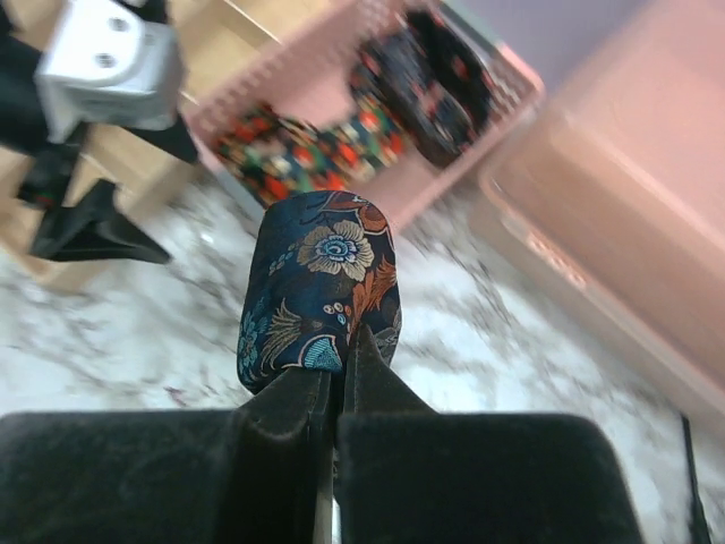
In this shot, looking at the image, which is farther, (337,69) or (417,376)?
(337,69)

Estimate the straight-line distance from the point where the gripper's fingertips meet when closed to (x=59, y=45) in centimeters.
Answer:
16.4

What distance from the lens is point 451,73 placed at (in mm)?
456

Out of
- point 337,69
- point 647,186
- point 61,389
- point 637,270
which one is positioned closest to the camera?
point 647,186

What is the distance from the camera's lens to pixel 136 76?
0.601 ft

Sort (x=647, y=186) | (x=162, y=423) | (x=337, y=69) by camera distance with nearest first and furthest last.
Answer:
1. (x=162, y=423)
2. (x=647, y=186)
3. (x=337, y=69)

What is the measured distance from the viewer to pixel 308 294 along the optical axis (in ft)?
0.386

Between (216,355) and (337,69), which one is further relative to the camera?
(337,69)

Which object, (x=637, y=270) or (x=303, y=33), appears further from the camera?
(x=303, y=33)

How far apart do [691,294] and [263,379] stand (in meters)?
0.311

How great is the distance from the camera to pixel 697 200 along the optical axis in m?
0.268

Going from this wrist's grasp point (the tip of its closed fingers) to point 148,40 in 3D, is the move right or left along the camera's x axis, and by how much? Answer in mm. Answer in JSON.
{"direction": "left", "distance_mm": 87}

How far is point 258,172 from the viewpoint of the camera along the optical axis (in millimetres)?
392

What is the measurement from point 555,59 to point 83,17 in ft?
1.424

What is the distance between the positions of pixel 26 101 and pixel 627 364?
0.524m

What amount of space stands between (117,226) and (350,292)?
0.198 m

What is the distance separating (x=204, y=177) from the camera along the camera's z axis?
47.7 centimetres

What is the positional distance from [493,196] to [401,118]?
0.451 feet

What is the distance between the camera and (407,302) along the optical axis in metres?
0.458

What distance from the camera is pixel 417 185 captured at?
480 mm

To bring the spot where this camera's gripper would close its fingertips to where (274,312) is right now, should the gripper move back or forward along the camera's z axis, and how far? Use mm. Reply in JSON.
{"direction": "back", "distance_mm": 33}

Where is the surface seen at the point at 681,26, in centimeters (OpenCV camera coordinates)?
(21.4, -16.8, 29.9)

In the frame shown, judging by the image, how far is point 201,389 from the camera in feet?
1.404

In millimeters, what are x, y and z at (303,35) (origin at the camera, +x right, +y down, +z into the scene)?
(-62, -235, 434)

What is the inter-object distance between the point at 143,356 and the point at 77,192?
0.618ft

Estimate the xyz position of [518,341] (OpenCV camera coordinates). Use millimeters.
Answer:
(156, 69, 455)

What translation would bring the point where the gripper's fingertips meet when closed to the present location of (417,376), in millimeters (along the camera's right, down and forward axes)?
(57, 82, 293)
